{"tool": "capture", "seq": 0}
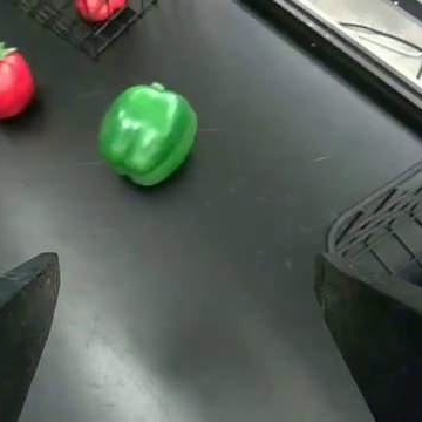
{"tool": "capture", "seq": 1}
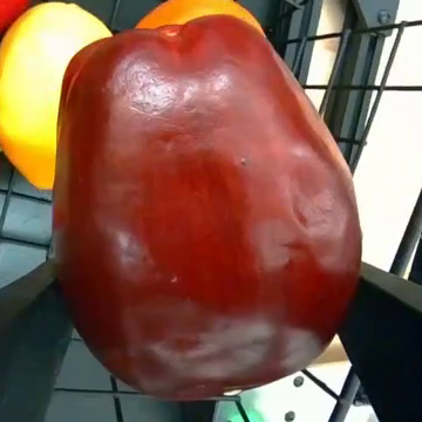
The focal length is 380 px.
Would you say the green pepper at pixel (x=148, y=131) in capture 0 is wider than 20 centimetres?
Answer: No.
